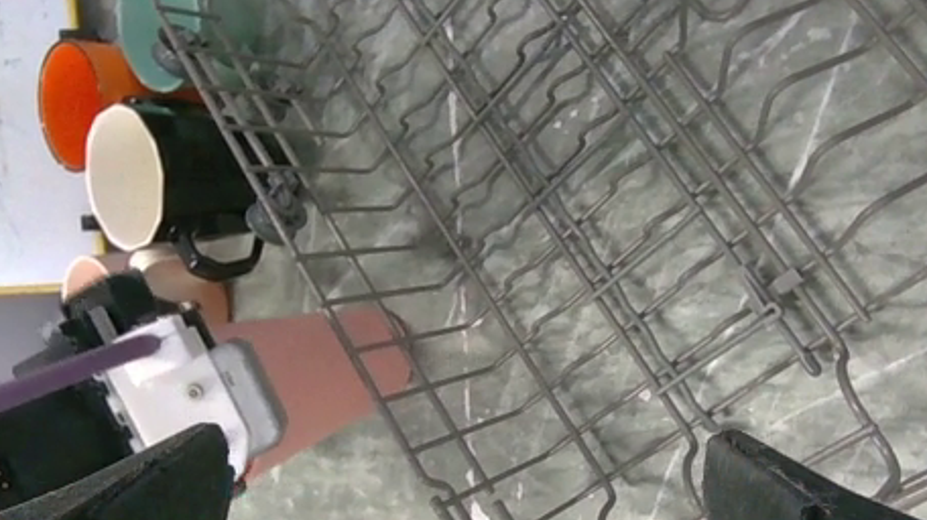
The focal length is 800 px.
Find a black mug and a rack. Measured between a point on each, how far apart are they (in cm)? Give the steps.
Black mug: at (163, 173), depth: about 44.3 cm
Rack: at (651, 133), depth: about 38.3 cm
Difference in the image plane: about 26.0 cm
Depth difference = 44.3 - 38.3 = 6.0 cm
Straight-line distance = sqrt(difference in the image plane^2 + depth difference^2) = sqrt(26.0^2 + 6.0^2) = 26.7 cm
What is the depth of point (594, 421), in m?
0.426
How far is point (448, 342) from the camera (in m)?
0.484
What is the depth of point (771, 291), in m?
0.361
